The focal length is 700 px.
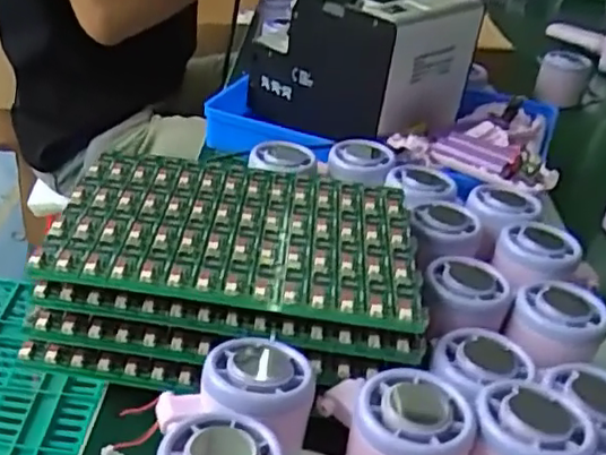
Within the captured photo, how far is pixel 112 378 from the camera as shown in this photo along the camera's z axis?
389 millimetres

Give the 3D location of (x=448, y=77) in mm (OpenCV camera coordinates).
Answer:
(132, -137, 680)

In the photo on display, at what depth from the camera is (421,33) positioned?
0.626m

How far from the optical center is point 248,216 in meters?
0.452

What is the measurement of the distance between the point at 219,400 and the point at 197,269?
9.4cm

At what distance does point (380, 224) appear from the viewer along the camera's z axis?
1.531 ft

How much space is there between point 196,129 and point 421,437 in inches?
30.58

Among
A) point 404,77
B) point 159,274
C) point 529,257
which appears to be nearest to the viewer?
point 159,274

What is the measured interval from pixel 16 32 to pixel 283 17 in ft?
1.149

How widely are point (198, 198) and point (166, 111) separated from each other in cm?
62.5

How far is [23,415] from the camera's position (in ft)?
2.673

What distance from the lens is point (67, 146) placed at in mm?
1008

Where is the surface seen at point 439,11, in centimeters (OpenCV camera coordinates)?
(11.7, -18.7, 64.8)

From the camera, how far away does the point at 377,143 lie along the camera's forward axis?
614mm

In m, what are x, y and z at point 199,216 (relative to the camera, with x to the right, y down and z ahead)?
(-0.066, -0.007, 0.445)

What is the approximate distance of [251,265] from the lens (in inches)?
16.05

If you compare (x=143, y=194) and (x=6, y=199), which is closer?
(x=143, y=194)

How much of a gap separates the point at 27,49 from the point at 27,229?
867mm

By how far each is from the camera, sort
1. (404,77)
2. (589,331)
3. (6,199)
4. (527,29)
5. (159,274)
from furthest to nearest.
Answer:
(6,199)
(527,29)
(404,77)
(589,331)
(159,274)

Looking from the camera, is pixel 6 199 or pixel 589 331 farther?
pixel 6 199

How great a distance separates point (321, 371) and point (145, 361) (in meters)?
0.102

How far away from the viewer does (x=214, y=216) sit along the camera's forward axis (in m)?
0.446
